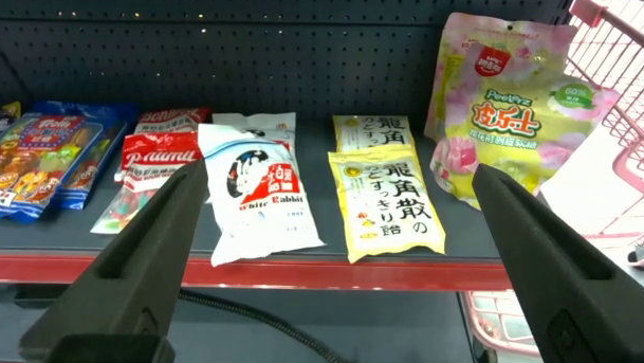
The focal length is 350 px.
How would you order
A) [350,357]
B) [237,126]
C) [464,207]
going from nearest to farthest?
[464,207] < [237,126] < [350,357]

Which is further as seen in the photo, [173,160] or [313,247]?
[173,160]

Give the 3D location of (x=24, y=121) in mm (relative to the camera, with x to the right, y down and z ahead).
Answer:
(-452, -92, 527)

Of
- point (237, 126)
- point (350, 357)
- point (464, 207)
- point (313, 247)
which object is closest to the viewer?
point (313, 247)

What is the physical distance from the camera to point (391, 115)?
0.566m

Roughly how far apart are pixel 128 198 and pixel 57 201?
0.107 metres

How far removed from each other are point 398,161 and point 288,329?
40.6cm

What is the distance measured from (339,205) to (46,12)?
0.489 metres

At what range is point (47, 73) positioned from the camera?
0.550 meters

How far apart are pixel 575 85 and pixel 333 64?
0.300 m

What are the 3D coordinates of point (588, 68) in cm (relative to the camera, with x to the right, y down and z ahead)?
(34.2, -14.5, 45.8)

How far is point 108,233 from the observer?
41.1 cm

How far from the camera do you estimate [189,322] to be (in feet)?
2.266

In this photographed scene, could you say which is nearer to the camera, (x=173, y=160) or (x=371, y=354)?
(x=173, y=160)

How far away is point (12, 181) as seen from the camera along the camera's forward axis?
1.454 feet

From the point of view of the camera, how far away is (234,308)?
705mm

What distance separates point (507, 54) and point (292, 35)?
276mm

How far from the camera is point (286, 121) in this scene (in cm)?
56.3

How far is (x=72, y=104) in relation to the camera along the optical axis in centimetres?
55.1

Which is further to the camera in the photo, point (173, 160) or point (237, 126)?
point (237, 126)

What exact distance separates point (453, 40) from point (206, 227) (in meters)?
0.395

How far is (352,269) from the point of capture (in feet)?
1.324

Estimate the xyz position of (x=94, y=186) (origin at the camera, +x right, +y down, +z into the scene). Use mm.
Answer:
(-316, 8, 480)
